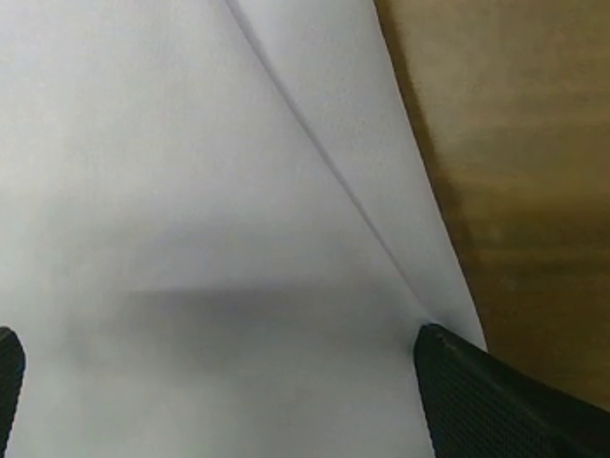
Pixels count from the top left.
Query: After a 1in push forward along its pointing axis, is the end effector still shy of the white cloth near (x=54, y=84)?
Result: Yes
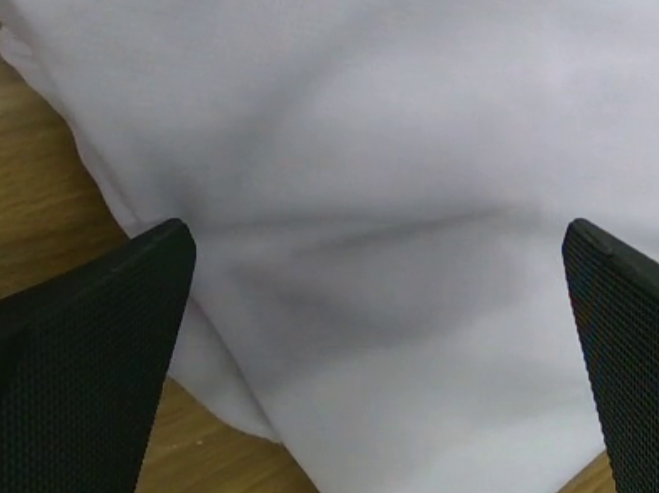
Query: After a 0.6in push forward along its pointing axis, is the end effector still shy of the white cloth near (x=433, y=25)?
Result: Yes
